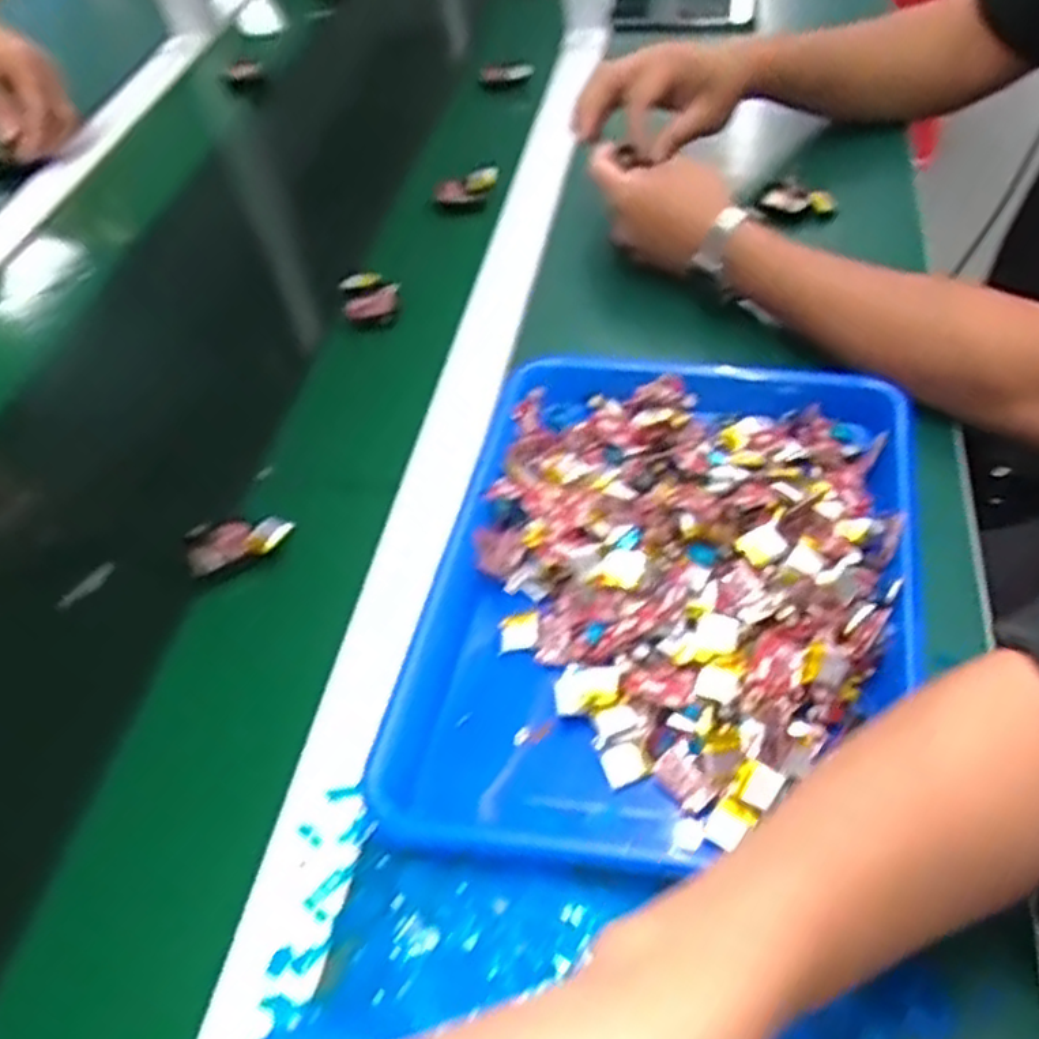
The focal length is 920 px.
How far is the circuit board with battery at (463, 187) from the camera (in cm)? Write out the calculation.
Endpoints: (434, 202), (498, 177)
Actual span ≈ 5.7 cm
Apparent span = √((498 - 434)² + (202 - 177)²) = 69 px
Distance = focal length · actual span / apparent span = 920 · 5.7 / 69 = 76.0 cm
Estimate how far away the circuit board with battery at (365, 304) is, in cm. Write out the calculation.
Endpoints: (339, 292), (399, 292)
Actual span ≈ 4.4 cm
Apparent span = 399 - 339 = 60 px
Distance = focal length · actual span / apparent span = 920 · 4.4 / 60 = 67.5 cm
